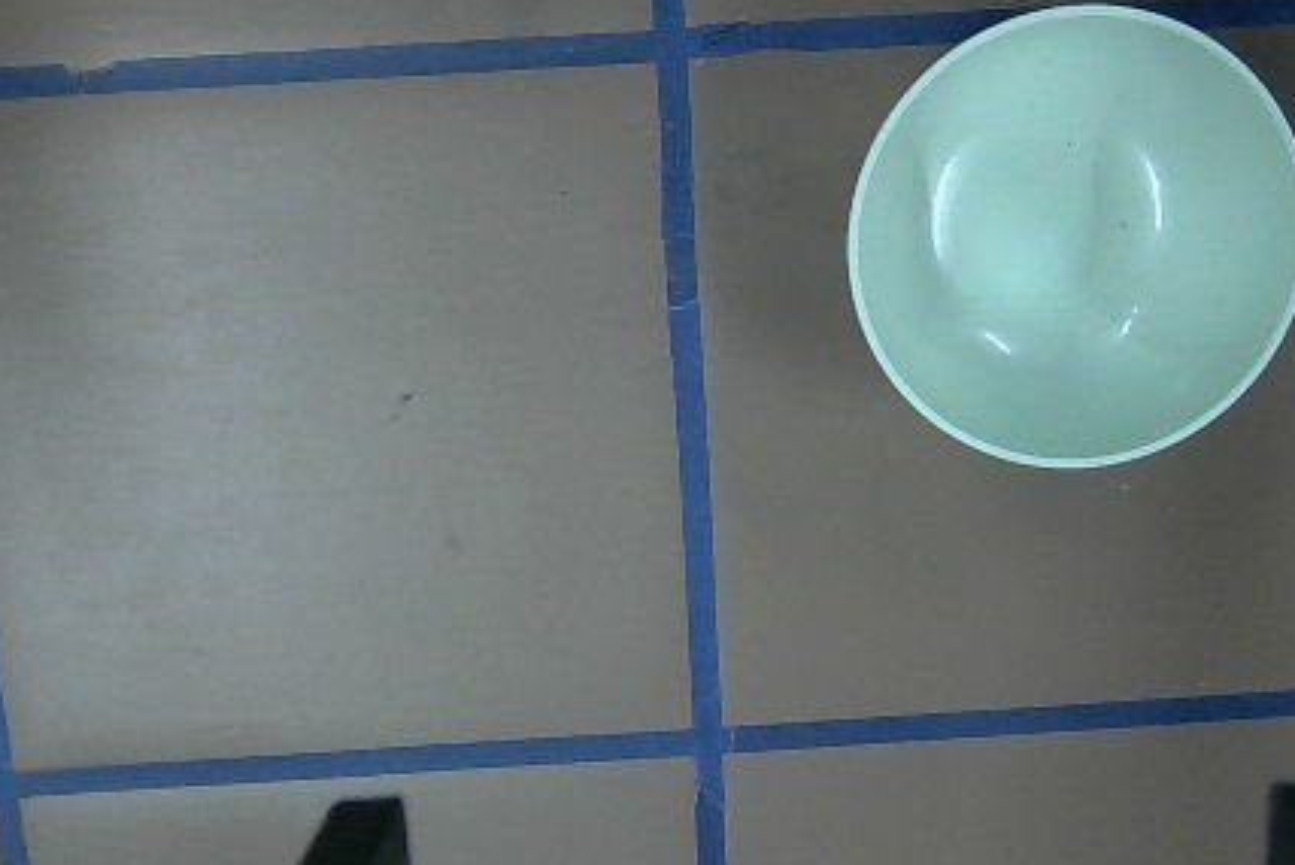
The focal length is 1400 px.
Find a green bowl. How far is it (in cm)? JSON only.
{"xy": [1078, 232], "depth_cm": 46.0}
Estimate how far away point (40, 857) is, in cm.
49.2
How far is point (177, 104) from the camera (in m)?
0.446
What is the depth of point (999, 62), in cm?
42.8
